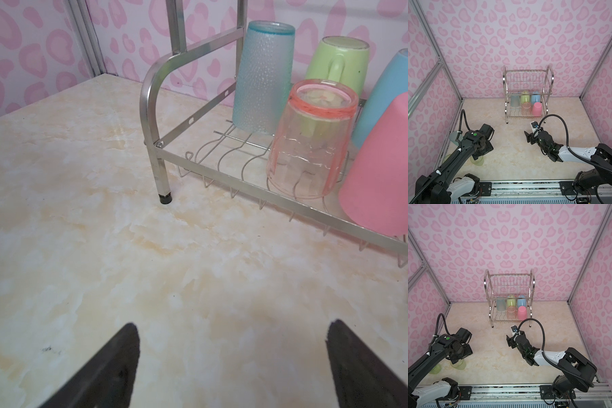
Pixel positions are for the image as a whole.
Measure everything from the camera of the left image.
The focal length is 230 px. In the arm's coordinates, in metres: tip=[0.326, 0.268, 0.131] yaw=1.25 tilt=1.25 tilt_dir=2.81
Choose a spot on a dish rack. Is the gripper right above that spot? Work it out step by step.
Dish rack: at (154, 92)
Going straight down, the gripper lands at: (228, 388)
Gap right in the picture ≈ -0.075 m
Gap up in the picture ≈ 0.210 m
Picture right, in the arm's axes = (cos(yaw), sin(yaw)) = (cos(1.25), sin(1.25)) = (0.315, 0.949)
Picture up, in the arm's axes = (-sin(yaw), cos(yaw)) = (-0.949, 0.315)
Move = gap right * picture right + gap up * picture up = -0.075 * (0.315, 0.949) + 0.210 * (-0.949, 0.315) = (-0.223, -0.005) m
Target = tip + move = (0.326, 0.268) + (-0.223, -0.005) = (0.103, 0.263) m
Distance to move = sqrt((-0.223)^2 + (-0.005)^2) = 0.223 m
Lined up (within 0.02 m)? 0.223 >= 0.02, so no
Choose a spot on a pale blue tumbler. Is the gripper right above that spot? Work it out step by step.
Pale blue tumbler: at (261, 77)
Going straight down, the gripper lands at: (228, 388)
Gap right in the picture ≈ 0.043 m
Gap up in the picture ≈ 0.274 m
Picture right, in the arm's axes = (cos(yaw), sin(yaw)) = (cos(1.25), sin(1.25)) = (0.315, 0.949)
Picture up, in the arm's axes = (-sin(yaw), cos(yaw)) = (-0.949, 0.315)
Move = gap right * picture right + gap up * picture up = 0.043 * (0.315, 0.949) + 0.274 * (-0.949, 0.315) = (-0.246, 0.127) m
Target = tip + move = (0.326, 0.268) + (-0.246, 0.127) = (0.080, 0.395) m
Distance to move = sqrt((-0.246)^2 + 0.127^2) = 0.277 m
Lined up (within 0.02 m)? 0.277 >= 0.02, so no
